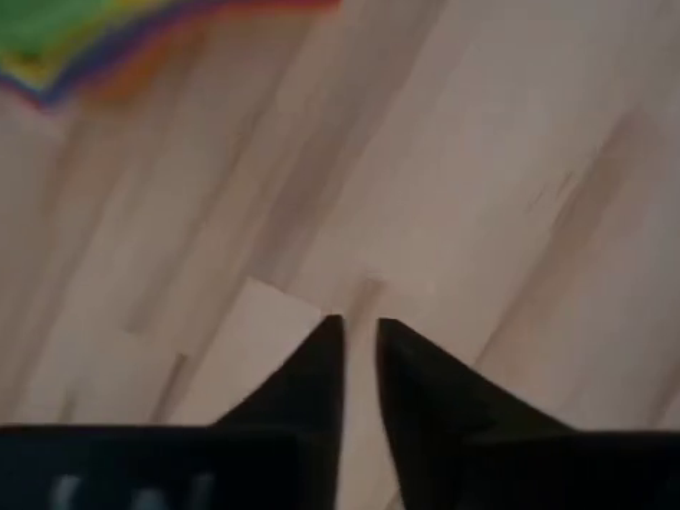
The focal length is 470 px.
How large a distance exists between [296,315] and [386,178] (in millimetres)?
80

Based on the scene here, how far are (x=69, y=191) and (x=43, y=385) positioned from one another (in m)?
0.095

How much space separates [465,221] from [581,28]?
4.21 inches

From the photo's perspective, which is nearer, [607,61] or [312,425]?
[312,425]

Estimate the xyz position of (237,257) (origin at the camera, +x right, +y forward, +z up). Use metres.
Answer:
(-0.049, 0.221, -0.001)

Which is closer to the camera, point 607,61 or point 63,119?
point 63,119

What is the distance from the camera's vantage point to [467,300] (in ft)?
0.822

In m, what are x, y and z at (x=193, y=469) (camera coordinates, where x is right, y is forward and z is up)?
(-0.011, 0.034, -0.016)

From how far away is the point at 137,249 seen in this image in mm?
210

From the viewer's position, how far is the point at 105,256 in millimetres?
208

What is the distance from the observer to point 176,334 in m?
0.223

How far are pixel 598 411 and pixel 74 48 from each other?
12.71 inches

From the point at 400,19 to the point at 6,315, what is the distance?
0.224 meters

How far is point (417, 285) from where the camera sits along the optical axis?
0.243 m

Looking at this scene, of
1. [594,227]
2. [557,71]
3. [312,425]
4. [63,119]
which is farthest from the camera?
[594,227]

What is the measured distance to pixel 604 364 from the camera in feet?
0.917

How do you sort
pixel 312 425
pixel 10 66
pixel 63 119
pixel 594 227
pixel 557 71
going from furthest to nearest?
pixel 594 227
pixel 557 71
pixel 63 119
pixel 10 66
pixel 312 425

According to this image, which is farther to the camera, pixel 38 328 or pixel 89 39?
pixel 38 328

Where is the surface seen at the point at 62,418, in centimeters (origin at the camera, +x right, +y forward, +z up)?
(-13.7, 22.2, -8.1)

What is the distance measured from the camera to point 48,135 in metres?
0.192

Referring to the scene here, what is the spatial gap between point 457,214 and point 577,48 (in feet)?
0.321

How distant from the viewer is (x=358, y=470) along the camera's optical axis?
263mm

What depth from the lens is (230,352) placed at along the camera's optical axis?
0.231 m
